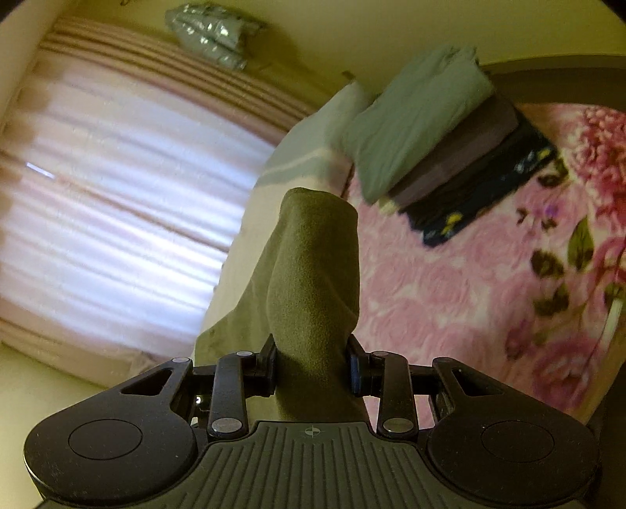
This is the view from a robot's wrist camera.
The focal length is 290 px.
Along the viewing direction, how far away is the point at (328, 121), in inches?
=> Close to 33.5 inches.
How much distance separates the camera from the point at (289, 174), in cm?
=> I'd estimate 101.9 centimetres.
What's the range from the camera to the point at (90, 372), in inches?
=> About 62.5 inches.
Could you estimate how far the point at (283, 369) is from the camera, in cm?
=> Looks like 10.8 centimetres.
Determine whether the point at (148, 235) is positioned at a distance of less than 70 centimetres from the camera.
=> nope
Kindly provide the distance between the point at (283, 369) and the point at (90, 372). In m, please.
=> 2.323 metres
